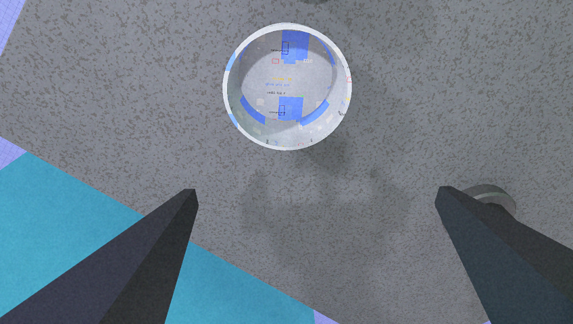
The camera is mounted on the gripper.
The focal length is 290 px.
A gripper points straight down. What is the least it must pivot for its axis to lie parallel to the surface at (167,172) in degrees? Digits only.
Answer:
90
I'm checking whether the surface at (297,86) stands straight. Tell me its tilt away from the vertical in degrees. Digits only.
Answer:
90
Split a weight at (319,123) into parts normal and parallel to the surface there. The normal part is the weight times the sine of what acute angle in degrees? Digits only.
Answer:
5
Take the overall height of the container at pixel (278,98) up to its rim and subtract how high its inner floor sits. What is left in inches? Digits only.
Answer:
2.0
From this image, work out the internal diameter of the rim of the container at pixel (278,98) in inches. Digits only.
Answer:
4.1
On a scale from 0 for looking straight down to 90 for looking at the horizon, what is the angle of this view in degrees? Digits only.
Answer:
32
